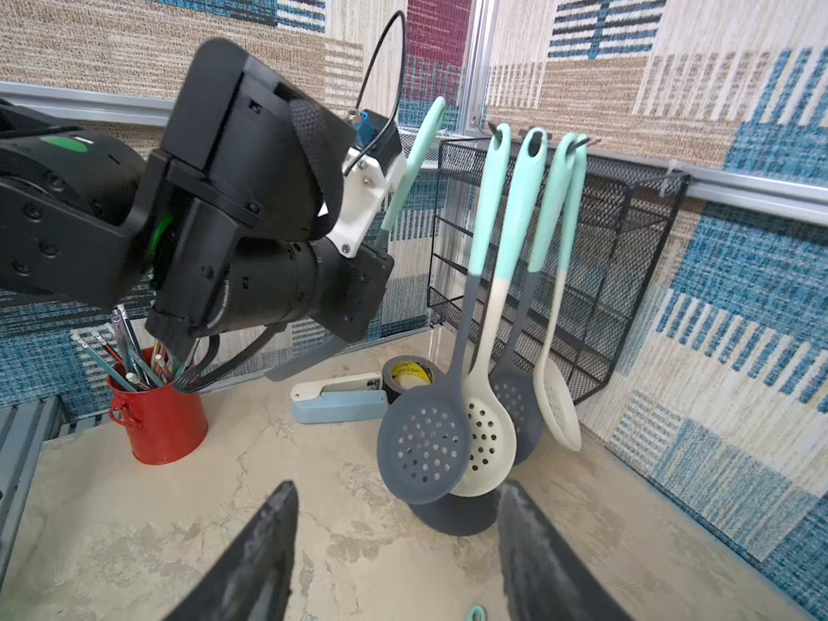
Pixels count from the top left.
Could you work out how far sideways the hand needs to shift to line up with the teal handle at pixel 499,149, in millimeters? right: 76 millimeters
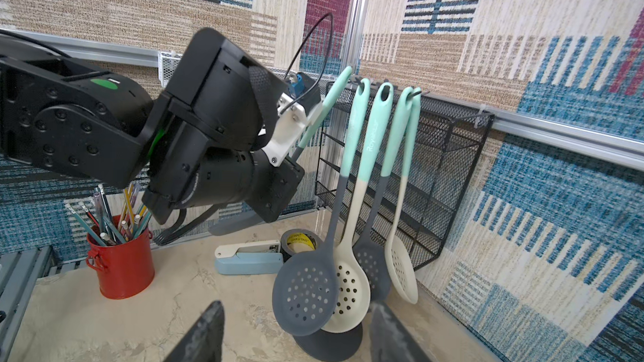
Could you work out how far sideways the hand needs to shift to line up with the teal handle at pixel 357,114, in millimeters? right: 70 millimeters
